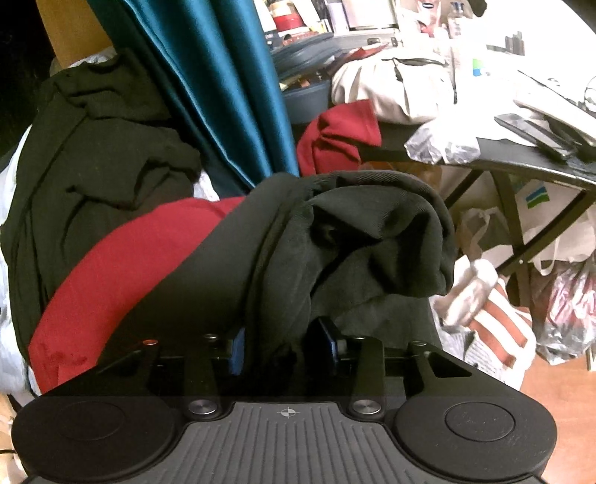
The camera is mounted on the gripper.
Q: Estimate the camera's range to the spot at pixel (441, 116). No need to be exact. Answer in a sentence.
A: Relative to the camera, the spot at pixel (441, 116) sits at a depth of 31 cm.
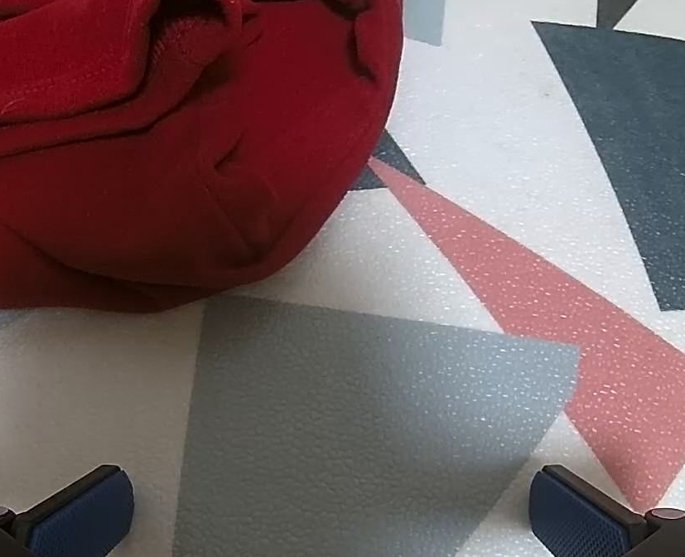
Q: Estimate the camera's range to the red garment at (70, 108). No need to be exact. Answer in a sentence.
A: Relative to the camera, the red garment at (70, 108) sits at a depth of 16 cm.
